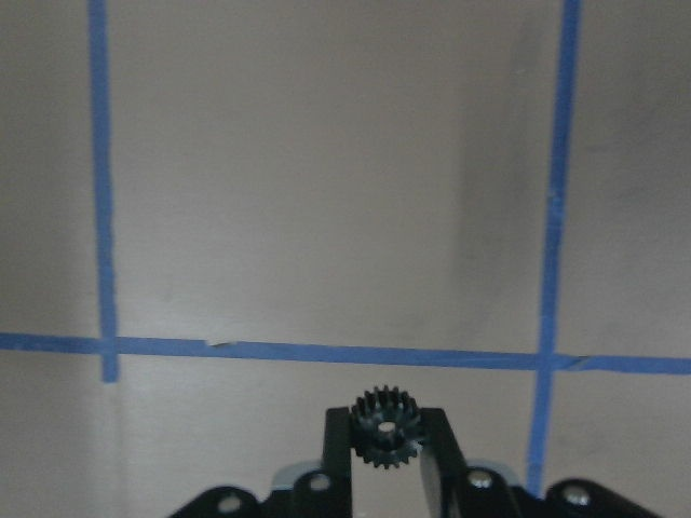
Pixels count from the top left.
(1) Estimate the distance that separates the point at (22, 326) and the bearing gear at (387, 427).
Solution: Roughly 0.235 m.
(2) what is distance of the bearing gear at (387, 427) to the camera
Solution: I'd say 0.151 m.
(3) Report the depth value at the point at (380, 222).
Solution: Roughly 0.274 m.
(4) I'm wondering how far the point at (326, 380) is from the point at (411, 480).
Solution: roughly 0.080 m
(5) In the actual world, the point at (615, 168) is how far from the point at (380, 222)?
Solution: That's roughly 0.131 m.
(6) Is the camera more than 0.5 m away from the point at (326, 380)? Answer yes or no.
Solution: No
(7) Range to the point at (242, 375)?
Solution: The depth is 0.287 m.
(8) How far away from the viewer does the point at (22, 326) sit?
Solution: I'd estimate 0.281 m.
